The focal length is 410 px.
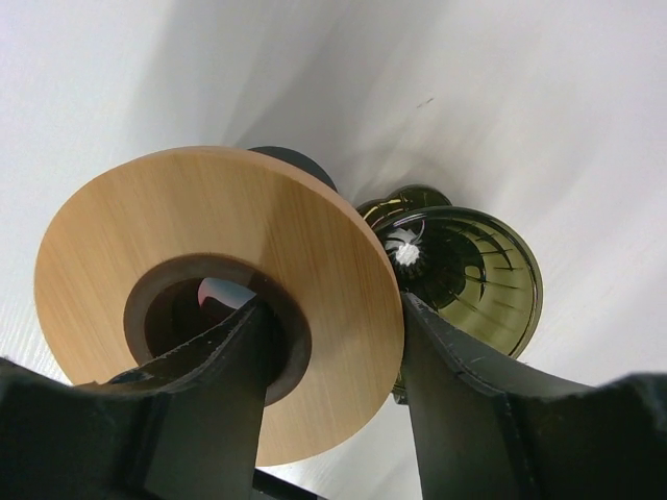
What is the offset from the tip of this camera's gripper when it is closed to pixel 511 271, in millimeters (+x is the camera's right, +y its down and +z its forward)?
(96, -7, 72)

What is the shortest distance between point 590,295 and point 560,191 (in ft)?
0.282

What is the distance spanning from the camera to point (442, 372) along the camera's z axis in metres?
0.086

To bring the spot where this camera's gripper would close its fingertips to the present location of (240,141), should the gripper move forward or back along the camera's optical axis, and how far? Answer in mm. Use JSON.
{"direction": "forward", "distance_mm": 105}

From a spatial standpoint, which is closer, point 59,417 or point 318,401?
point 59,417

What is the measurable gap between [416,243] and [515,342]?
0.091m

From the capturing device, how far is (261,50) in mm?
238

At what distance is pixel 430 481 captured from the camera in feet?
0.324

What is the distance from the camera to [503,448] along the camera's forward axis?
5.6 centimetres

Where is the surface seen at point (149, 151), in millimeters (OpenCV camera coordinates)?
(-119, -65, 256)

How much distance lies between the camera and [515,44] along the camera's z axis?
24.0cm

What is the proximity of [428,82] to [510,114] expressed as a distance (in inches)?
2.18

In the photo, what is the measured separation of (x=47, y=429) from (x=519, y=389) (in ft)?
0.201

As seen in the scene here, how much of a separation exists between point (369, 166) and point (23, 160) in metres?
0.220

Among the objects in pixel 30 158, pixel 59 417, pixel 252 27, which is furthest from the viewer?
pixel 30 158

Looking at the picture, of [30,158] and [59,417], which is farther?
[30,158]

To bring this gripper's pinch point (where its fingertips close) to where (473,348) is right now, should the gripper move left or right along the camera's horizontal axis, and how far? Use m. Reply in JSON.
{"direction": "right", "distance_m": 0.031}

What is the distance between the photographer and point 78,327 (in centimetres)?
13.8

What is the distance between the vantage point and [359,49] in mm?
239

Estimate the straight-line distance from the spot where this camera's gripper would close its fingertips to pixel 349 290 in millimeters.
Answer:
21

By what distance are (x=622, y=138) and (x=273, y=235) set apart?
25.3 centimetres

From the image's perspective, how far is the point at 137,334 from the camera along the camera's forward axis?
0.455 ft

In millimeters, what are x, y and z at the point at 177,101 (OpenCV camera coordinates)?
(-98, -93, 246)

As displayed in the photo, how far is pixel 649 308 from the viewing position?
30.2 centimetres

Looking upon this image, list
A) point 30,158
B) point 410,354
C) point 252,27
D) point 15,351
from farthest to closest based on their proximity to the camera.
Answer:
1. point 15,351
2. point 30,158
3. point 252,27
4. point 410,354

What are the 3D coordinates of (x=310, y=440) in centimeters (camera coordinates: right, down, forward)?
(-1.1, 7.0, 15.3)

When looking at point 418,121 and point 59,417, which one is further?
point 418,121
